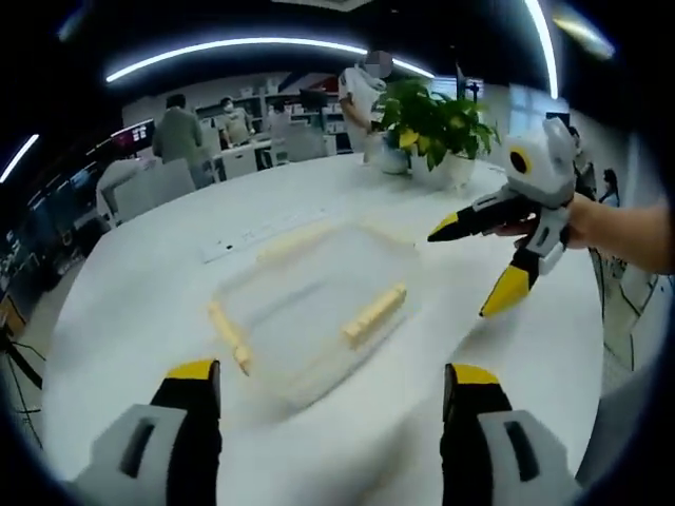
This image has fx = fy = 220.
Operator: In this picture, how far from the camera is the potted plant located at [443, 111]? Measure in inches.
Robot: 17.0 inches
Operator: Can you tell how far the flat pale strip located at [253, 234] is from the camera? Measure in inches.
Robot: 15.4 inches
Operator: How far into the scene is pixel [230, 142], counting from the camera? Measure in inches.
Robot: 135.8 inches
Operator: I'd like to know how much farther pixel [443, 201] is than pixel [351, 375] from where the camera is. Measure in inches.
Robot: 13.1 inches
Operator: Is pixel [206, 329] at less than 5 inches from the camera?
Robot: No
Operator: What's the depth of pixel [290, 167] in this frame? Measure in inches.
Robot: 35.4 inches
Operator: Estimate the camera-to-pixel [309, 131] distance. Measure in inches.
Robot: 98.5 inches
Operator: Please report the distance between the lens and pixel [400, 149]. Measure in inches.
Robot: 26.3 inches
